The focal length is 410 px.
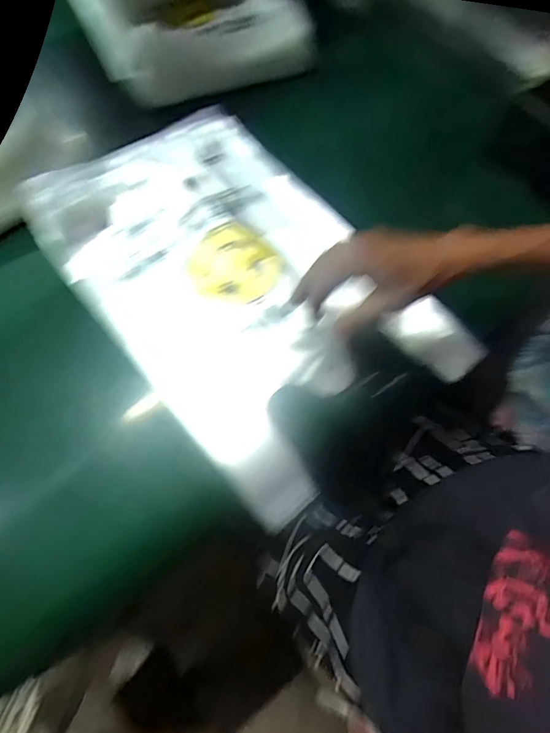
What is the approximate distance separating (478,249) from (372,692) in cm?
43.1

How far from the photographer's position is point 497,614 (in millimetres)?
250

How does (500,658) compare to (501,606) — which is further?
(501,606)

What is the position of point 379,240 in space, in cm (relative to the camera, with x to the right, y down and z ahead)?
(9.3, -11.1, 36.6)

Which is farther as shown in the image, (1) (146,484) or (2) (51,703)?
(1) (146,484)

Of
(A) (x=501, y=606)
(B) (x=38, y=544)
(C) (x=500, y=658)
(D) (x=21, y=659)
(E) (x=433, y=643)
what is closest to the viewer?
(C) (x=500, y=658)

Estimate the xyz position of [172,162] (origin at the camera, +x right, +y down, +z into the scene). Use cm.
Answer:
(-13.1, -26.1, 52.9)

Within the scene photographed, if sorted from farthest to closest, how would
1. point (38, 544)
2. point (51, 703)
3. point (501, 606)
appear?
point (38, 544) > point (51, 703) > point (501, 606)

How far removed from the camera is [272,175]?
0.558 metres

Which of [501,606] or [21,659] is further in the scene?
[21,659]

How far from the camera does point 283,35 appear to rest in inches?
24.02

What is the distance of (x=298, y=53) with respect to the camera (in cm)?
61.7

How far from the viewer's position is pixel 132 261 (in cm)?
50.6

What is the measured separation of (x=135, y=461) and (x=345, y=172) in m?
0.645

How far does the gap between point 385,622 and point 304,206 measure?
492 mm

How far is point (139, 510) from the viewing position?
1.707 feet

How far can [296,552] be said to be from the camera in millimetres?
485

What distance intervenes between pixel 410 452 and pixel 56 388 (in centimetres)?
46.3

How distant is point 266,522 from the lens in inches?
16.66

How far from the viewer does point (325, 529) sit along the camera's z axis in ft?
1.633

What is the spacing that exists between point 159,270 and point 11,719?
1.452ft

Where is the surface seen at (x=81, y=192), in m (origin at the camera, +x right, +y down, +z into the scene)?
(-0.237, -0.214, 0.507)

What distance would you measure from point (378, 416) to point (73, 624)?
1.431 ft
